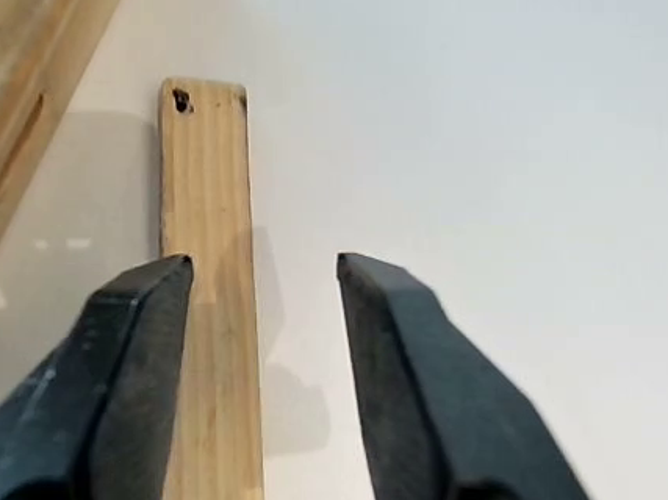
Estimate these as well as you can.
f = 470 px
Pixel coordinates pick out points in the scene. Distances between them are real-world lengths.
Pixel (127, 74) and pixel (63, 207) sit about 0.045 metres from each other.
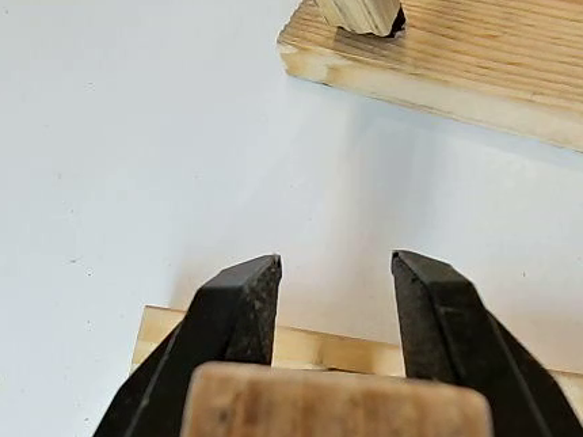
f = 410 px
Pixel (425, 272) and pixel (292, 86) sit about 0.195 metres from each other.
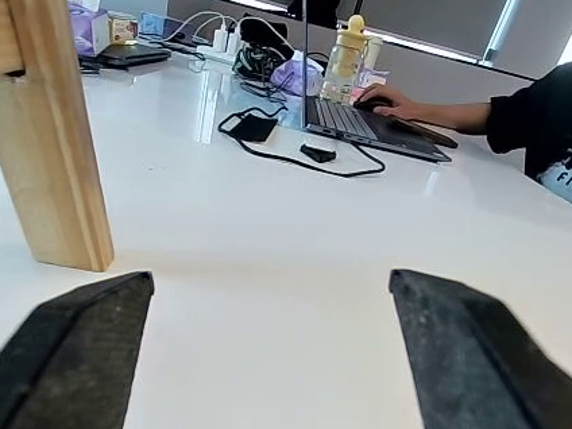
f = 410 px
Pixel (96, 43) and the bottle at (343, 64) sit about 0.494 metres from each other.
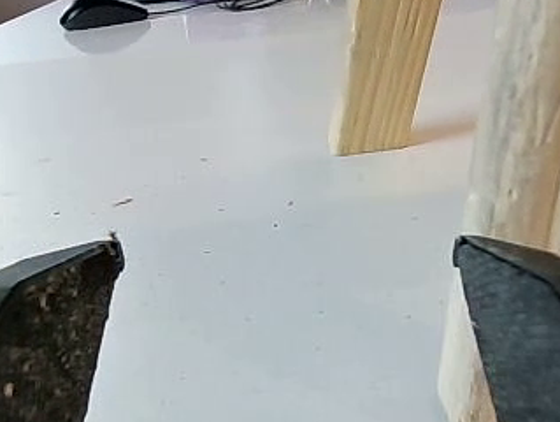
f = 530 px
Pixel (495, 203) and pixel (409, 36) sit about 0.158 metres from each other.
